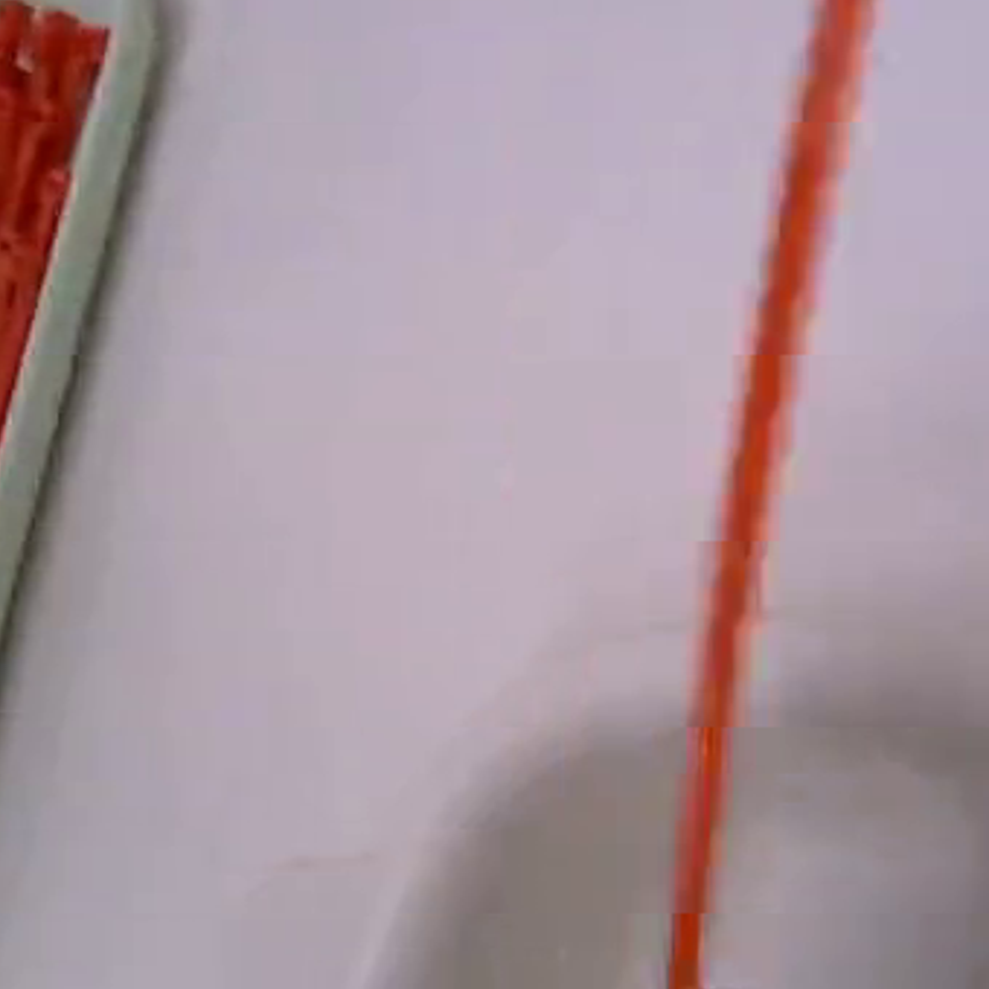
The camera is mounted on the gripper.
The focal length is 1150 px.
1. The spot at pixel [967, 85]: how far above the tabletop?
Measured up from the tabletop, the spot at pixel [967, 85] is at 0.0 centimetres.
